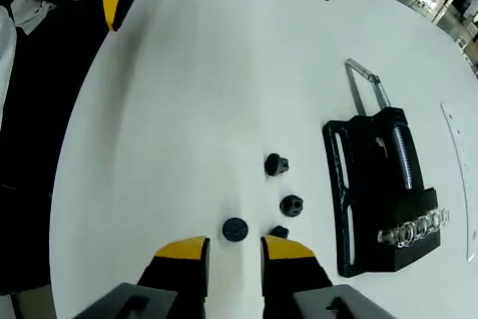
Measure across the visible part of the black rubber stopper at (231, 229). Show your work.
True size: about 1.8 cm
Endpoints: (222, 229), (248, 229)
Size in the image = 248 - 222 = 26 px
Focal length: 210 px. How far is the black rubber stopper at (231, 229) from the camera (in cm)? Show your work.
Depth = focal length * true size / size in the image = 210 * 1.8 / 26 = 14.5 cm
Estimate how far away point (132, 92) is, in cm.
20.0
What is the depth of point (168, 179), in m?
0.168
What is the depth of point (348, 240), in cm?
15.2
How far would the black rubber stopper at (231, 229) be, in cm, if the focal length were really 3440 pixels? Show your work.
Depth = focal length * true size / size in the image = 3440 * 1.8 / 26 = 238.2 cm
